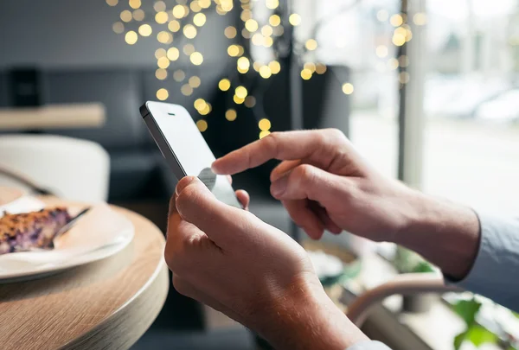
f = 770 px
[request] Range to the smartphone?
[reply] 0.523 m.
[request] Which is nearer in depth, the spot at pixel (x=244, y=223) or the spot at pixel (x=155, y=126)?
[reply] The spot at pixel (x=244, y=223).
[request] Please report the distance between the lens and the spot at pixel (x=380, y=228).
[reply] 0.585 m.
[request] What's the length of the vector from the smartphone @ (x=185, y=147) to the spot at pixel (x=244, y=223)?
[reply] 0.112 m.
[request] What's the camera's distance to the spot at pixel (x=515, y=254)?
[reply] 0.591 m.
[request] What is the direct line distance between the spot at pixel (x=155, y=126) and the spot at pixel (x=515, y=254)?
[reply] 0.294 m.
